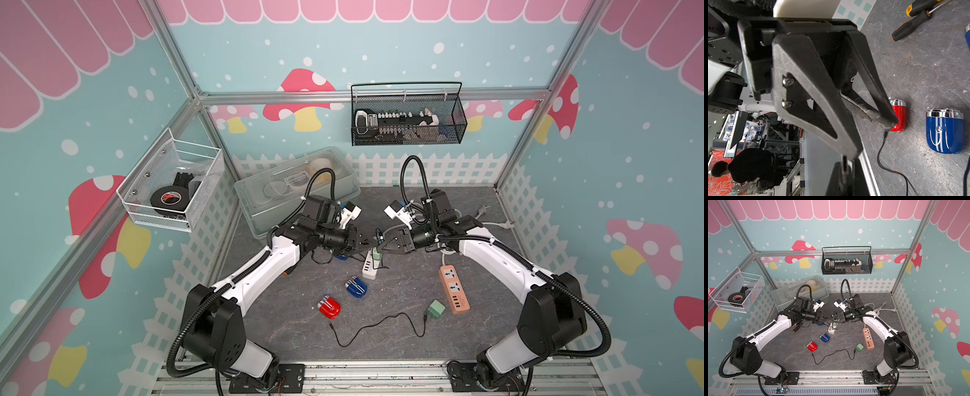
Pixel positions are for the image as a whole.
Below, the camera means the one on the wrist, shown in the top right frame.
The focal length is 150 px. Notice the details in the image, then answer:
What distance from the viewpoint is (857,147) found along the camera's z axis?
8.2 centimetres

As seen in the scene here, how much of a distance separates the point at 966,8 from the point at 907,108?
0.704 ft

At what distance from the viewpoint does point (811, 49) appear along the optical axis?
90 mm

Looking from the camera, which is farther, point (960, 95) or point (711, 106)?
point (711, 106)

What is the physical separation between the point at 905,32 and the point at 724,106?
0.46m

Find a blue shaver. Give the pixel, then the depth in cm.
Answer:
[945, 130], 23.3 cm

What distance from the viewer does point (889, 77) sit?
0.41 m

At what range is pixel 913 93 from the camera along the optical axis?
0.33m

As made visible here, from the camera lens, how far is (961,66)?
254 mm

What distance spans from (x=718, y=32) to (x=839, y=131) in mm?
183

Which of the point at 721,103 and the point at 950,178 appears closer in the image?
the point at 950,178

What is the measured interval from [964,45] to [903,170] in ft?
0.87

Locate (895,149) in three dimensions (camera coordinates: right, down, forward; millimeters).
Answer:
(135, 114, 347)

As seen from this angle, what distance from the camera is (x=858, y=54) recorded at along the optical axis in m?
0.12

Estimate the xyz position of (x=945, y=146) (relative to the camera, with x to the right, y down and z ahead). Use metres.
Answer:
(0.173, 0.073, 0.233)

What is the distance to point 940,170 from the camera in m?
0.26

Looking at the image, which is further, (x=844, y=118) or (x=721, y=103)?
(x=721, y=103)

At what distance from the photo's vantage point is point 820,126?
103mm
